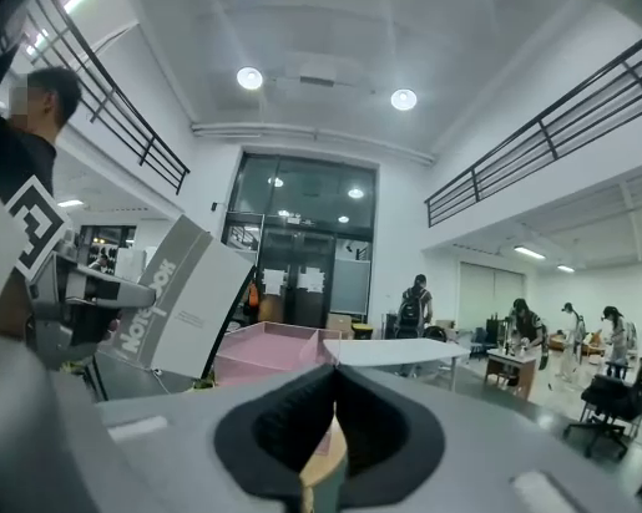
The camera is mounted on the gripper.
[request] I'd like the distance from the camera to the surface at (369,224). Measure in metres. Round it. Reply in plain English.
[reply] About 4.5 metres from the camera.
[request] How far back from the lens is the surface at (211,146)? Measure in metres. Round it. Reply in plain English.
[reply] 4.2 metres.
[request] How far is the surface at (192,206) from me, looking through this camera? Measure in metres. Round it. Reply in plain English.
[reply] 4.0 metres from the camera.
